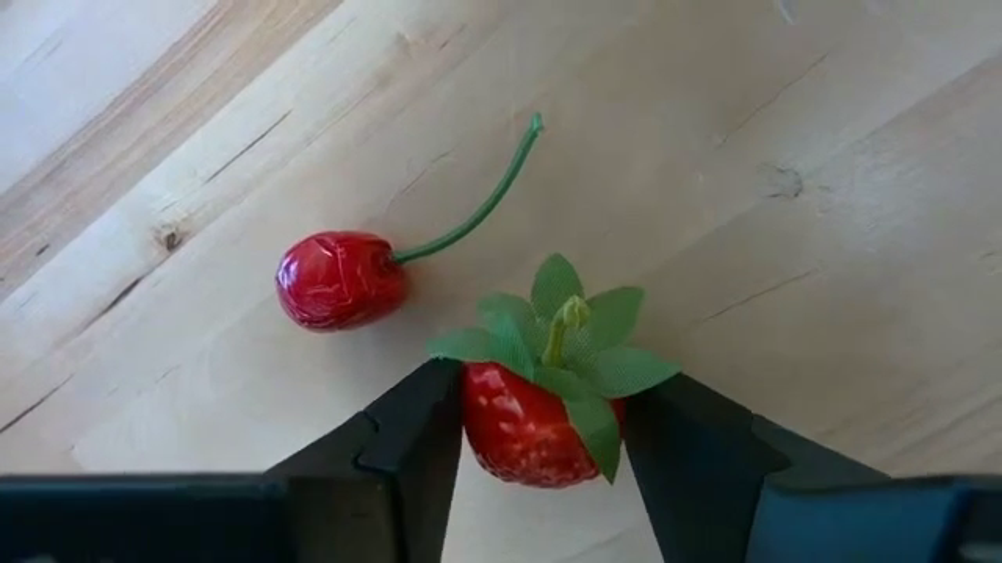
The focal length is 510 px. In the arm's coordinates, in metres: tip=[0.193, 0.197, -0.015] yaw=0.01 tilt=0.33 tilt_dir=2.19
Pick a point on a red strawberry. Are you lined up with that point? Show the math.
Red strawberry: pixel (540, 410)
Going straight down, the gripper lands at: (551, 375)
Error right in the picture ≈ 0.001 m
Error up in the picture ≈ -0.001 m
Picture right, in the arm's axes = (cos(yaw), sin(yaw)) = (cos(0.01), sin(0.01)) = (1.000, 0.010)
Picture up, in the arm's axes = (-sin(yaw), cos(yaw)) = (-0.010, 1.000)
Move = error right × picture right + error up × picture up = 0.001 × (1.000, 0.010) + (-0.001) × (-0.010, 1.000) = (0.001, -0.001) m
Goal = tip + move = (0.193, 0.197) + (0.001, -0.001) = (0.194, 0.196) m
Length of the move = √(0.001² + (-0.001)²) = 0.001 m
Lined up (within 0.02 m)? 0.001 < 0.02, so yes
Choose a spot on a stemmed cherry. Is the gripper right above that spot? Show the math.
Stemmed cherry: pixel (340, 279)
Going straight down, the gripper lands at: (551, 375)
Error right in the picture ≈ -0.039 m
Error up in the picture ≈ 0.021 m
Picture right, in the arm's axes = (cos(yaw), sin(yaw)) = (cos(0.01), sin(0.01)) = (1.000, 0.010)
Picture up, in the arm's axes = (-sin(yaw), cos(yaw)) = (-0.010, 1.000)
Move = error right × picture right + error up × picture up = -0.039 × (1.000, 0.010) + 0.021 × (-0.010, 1.000) = (-0.039, 0.021) m
Goal = tip + move = (0.193, 0.197) + (-0.039, 0.021) = (0.154, 0.218) m
Length of the move = √((-0.039)² + 0.021²) = 0.044 m
Lined up (within 0.02 m)? 0.044 ≥ 0.02, so no
